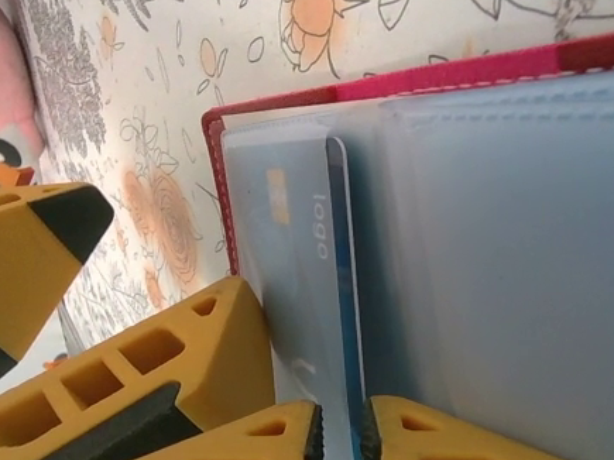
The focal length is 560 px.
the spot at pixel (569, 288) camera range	0.063 m
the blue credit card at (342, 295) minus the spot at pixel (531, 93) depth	0.035 m
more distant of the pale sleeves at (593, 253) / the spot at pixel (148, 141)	the spot at pixel (148, 141)
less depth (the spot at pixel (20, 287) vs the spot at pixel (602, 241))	the spot at pixel (602, 241)
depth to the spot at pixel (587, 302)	0.062 m
